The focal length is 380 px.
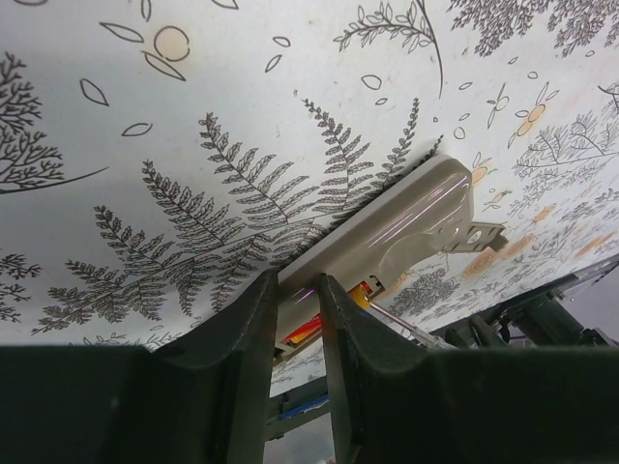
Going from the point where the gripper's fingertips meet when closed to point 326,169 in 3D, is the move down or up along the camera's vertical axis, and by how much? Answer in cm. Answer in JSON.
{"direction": "up", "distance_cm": 4.1}

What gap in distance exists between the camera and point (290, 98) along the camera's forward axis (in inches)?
4.05

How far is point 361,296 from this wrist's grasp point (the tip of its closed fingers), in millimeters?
29

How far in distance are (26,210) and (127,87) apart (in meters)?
0.039

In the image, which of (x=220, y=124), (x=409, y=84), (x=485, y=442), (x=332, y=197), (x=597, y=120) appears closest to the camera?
(x=485, y=442)

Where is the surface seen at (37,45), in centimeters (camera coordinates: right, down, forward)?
(-4.9, -3.5, 6.9)

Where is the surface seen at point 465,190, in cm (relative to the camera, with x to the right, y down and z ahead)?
(6.5, -1.8, 15.0)

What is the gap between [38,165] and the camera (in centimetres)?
8.4

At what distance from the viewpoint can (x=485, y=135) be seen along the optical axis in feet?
0.536

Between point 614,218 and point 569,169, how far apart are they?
24.5cm

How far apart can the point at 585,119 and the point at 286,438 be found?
1.289 feet

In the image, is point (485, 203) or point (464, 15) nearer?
point (464, 15)

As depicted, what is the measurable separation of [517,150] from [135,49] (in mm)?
180

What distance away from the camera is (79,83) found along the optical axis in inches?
3.00

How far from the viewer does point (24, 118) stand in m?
0.076

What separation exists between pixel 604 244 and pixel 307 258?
20.51 inches

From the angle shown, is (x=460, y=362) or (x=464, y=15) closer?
(x=460, y=362)

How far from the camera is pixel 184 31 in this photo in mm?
79

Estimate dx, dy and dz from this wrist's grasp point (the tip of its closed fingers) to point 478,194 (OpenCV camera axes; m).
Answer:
(0.096, -0.040, 0.053)

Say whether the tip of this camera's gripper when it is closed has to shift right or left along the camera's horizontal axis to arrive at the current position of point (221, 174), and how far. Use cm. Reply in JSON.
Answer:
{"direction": "left", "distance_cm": 2.2}

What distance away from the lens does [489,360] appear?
3.4cm

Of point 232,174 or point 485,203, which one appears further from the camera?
point 485,203

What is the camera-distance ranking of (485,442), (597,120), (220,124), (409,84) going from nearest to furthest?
(485,442)
(220,124)
(409,84)
(597,120)

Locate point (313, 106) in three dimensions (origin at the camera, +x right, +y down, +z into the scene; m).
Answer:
(0.003, -0.037, 0.109)

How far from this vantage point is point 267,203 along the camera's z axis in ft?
0.421

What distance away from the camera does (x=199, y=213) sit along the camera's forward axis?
4.60 inches

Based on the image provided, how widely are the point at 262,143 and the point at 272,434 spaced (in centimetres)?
32.3
